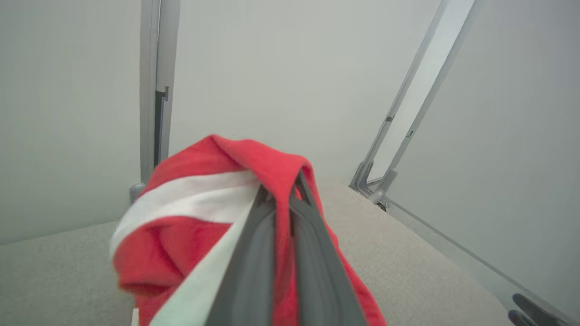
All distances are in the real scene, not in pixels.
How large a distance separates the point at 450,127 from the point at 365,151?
41.0 cm

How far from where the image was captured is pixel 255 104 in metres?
0.662

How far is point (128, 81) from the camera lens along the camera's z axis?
1.474ft

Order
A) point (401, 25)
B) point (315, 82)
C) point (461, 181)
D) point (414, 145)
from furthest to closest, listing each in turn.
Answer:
1. point (414, 145)
2. point (461, 181)
3. point (401, 25)
4. point (315, 82)

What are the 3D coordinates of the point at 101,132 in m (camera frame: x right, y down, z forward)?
(-0.402, -0.052, 0.462)

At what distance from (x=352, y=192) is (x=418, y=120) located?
786 millimetres

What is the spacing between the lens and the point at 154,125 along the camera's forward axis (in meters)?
0.535

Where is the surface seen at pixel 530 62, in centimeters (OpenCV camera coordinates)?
(94.8, -37.1, 82.0)

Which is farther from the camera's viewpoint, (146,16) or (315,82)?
(315,82)

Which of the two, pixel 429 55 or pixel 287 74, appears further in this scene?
pixel 429 55

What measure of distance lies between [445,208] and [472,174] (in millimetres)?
208

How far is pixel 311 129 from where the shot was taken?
0.868 m

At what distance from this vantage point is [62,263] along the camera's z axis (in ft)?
0.813

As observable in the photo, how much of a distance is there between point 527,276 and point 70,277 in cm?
149.5

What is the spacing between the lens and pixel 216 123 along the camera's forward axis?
0.615 m

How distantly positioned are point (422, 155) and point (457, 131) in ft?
0.638

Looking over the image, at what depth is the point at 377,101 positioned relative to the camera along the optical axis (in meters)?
1.055

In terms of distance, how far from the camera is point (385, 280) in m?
0.355

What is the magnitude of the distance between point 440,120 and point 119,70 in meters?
1.258

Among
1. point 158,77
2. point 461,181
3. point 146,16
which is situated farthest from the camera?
point 461,181

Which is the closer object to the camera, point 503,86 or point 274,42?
point 274,42

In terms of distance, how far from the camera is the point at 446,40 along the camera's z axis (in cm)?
102.0

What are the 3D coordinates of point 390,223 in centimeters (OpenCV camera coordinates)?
(23.9, 16.0, 52.3)
